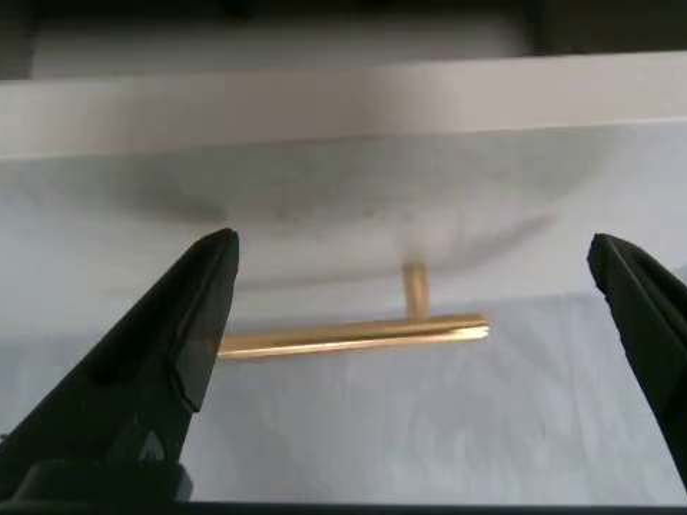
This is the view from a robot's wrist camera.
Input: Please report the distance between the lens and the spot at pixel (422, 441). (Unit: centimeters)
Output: 60.8
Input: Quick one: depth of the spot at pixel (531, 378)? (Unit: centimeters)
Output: 62.0
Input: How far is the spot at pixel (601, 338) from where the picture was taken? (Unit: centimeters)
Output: 63.0
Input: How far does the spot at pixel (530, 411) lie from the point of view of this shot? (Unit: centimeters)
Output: 60.8
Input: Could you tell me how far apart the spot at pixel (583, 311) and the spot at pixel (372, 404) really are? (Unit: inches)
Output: 12.9
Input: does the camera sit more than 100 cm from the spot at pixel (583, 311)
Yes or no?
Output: no
